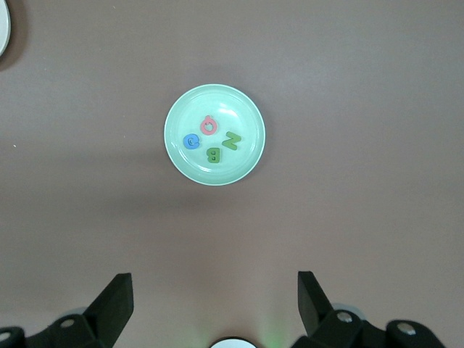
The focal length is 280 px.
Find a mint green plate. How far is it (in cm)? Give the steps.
Pixel: (214, 132)
Edges: (214, 84), (214, 185)
Span in pixels = 185 - 84 = 101 px
True span: about 19.8 cm
Distance = focal length * true span / span in pixels = 280 * 19.8 / 101 = 54.9 cm
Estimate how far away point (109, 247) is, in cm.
63.5
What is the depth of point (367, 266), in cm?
63.2
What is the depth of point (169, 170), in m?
0.59
